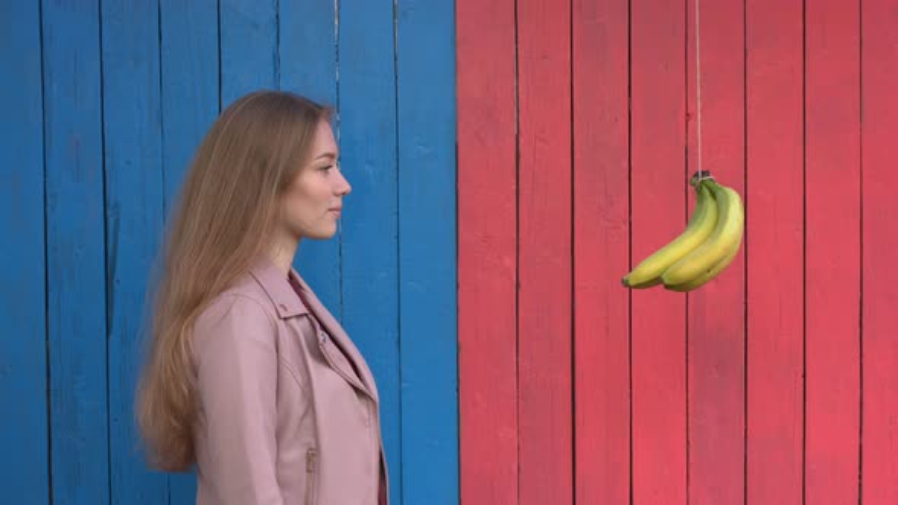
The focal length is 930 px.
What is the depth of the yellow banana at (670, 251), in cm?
217.8
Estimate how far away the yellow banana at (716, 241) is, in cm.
210.4
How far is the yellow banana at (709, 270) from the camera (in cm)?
213.4
